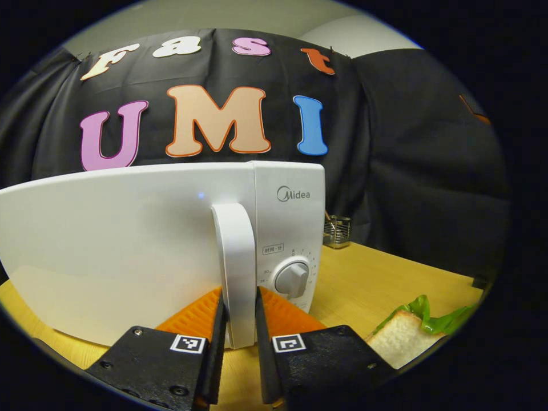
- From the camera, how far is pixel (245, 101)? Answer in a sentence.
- The z-distance from the camera to pixel (245, 101) is 537 millimeters.
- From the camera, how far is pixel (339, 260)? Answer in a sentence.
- The z-distance from the camera to pixel (339, 260) is 458 millimeters.
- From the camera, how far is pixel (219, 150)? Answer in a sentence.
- The z-distance from the camera to pixel (219, 150) is 523 millimeters.
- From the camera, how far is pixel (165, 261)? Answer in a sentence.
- The z-distance from the camera to pixel (165, 261) is 105 millimeters.
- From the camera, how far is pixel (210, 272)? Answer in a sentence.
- The z-distance from the camera to pixel (210, 272) is 121 millimeters.
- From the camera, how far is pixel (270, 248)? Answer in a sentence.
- The z-distance from the camera to pixel (270, 248) is 141 millimeters.
